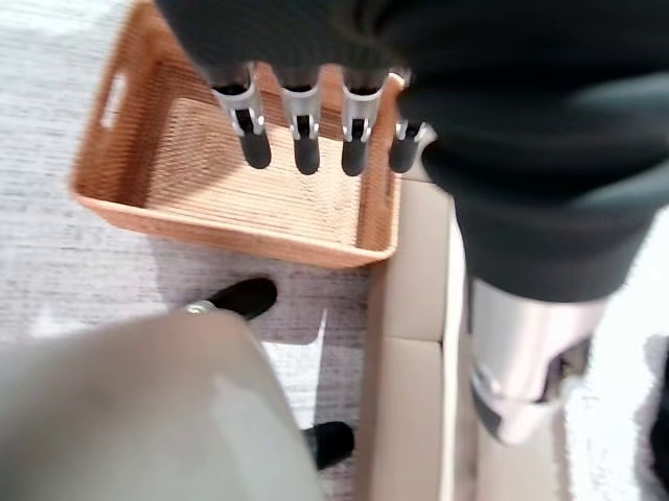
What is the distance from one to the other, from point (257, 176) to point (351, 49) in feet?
1.744

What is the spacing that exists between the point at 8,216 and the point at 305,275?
1.671ft

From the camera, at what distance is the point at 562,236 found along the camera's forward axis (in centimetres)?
7.1

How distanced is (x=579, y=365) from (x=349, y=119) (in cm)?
12.6

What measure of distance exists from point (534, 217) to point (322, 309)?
59.4 centimetres

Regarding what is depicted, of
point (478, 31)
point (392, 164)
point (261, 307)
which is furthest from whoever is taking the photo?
point (261, 307)

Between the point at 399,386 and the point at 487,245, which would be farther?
the point at 399,386

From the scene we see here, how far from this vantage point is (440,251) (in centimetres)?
45.2

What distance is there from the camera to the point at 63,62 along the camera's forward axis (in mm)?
585

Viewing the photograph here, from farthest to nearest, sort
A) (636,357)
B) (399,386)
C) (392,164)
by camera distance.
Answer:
1. (399,386)
2. (636,357)
3. (392,164)

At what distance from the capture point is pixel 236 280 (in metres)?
0.613

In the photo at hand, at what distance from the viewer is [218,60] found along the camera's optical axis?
7.6cm

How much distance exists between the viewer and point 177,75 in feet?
1.797

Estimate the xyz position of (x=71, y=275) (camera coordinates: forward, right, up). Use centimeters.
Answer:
(55.8, -46.0, -1.0)

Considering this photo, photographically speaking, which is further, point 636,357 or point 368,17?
point 636,357

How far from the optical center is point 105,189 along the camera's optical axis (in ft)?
1.460

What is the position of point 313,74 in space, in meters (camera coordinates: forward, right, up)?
(0.099, -0.009, 0.059)

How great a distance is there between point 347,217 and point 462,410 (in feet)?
1.139

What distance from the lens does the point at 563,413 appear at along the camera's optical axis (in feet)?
1.035

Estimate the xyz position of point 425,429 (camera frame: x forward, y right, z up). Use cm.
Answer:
(40.7, 10.4, -19.9)

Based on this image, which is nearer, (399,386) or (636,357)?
(636,357)

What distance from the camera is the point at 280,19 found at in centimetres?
6.2
